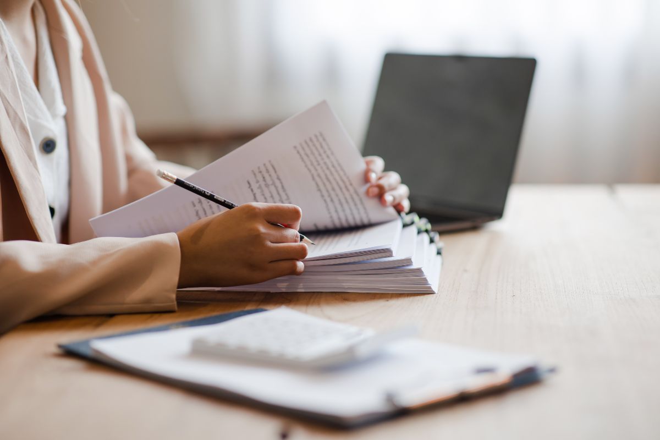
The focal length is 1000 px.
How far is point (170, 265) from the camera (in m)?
0.852
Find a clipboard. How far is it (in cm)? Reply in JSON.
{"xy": [395, 397], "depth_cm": 62.6}
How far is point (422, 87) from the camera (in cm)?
135.5
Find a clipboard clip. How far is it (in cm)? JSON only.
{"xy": [449, 390], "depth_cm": 64.2}
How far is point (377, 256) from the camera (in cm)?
88.9
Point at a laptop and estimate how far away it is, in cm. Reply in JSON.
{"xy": [451, 131], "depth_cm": 130.5}
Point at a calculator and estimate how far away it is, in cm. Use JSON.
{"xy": [292, 340], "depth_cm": 69.9}
